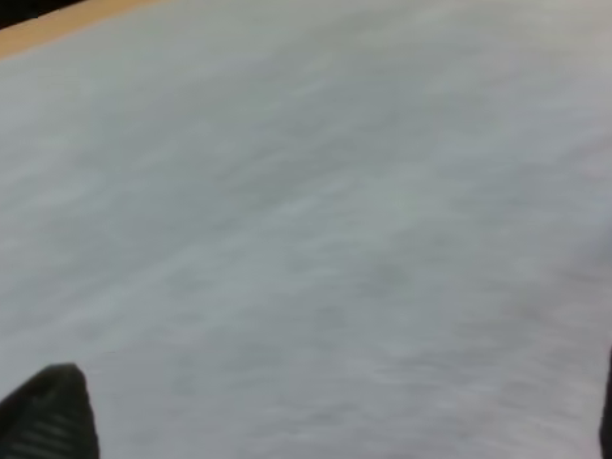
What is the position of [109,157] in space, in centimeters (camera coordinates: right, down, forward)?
(-12.4, -4.5, 50.2)

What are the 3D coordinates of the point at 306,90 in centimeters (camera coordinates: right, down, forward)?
(0.0, -9.6, 55.1)

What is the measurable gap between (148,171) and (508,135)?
229 mm

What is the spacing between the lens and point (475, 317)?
0.42 metres

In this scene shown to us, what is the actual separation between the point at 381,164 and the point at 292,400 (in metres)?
0.18

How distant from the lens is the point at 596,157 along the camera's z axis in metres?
0.49

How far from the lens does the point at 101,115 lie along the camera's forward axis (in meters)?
0.53

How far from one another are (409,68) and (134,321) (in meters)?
0.27

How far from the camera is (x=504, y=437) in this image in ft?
1.22

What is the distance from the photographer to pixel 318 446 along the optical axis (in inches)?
14.40

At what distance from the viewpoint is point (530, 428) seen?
1.226 feet

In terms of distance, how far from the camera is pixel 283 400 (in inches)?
15.29

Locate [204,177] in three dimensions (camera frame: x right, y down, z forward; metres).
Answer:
(-0.062, -0.032, 0.486)

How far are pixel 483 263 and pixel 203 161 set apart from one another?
0.596ft

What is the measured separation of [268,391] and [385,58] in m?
0.28

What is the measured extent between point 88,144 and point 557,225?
0.960 ft

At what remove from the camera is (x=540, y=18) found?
0.59 metres

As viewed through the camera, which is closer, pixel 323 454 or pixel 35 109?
pixel 323 454

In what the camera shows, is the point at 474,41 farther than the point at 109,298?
Yes

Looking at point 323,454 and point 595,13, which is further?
point 595,13

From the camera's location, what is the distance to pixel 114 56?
577 millimetres
